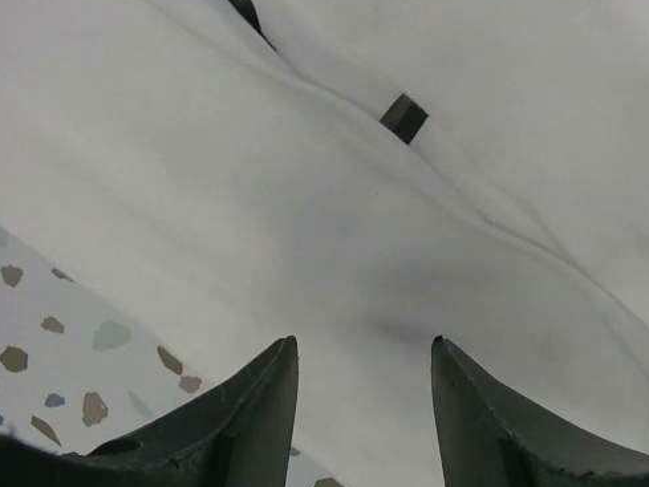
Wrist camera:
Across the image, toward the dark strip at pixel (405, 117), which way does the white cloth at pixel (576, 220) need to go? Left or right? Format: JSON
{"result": "left"}
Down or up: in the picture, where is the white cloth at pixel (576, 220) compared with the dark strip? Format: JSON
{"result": "down"}
